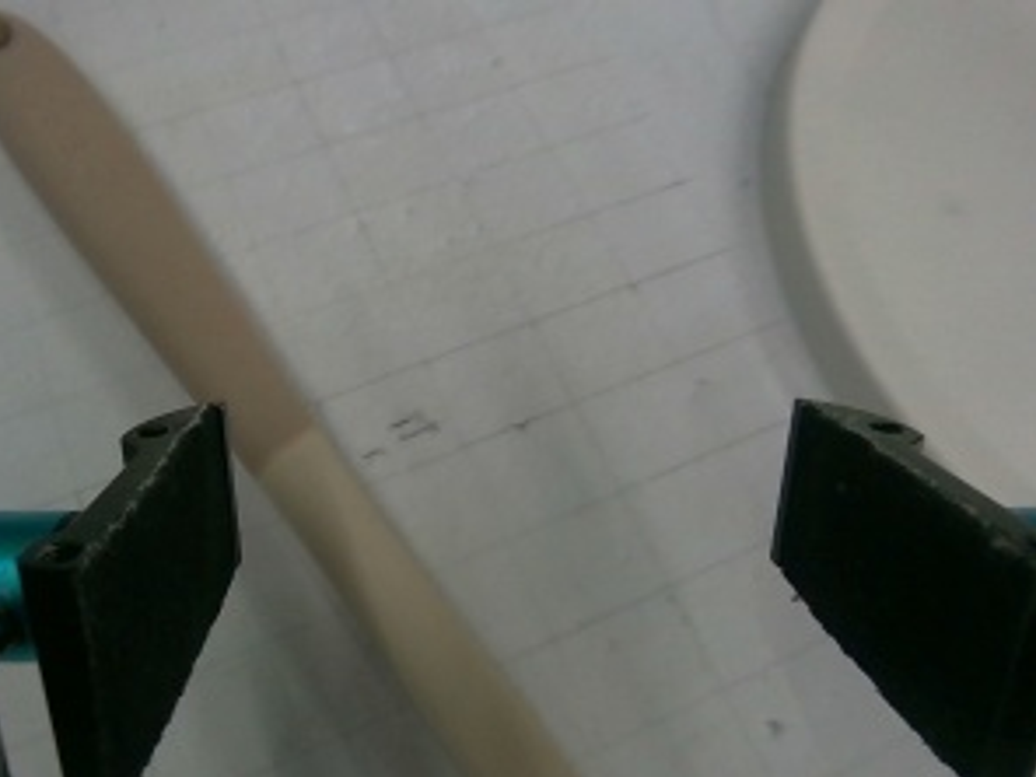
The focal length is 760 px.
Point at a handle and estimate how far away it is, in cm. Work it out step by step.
Position in the image: (211, 316)
Edges: (246, 466), (319, 413)
Apparent size = sqrt((319 - 246)**2 + (466 - 413)**2) = 90 px
Physical size ~ 1.8 cm
Distance from the camera = focal length * physical size / apparent size = 760 * 1.8 / 90 = 15.2 cm
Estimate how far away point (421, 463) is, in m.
0.15
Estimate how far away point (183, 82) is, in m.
0.18
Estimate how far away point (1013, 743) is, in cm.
6.8
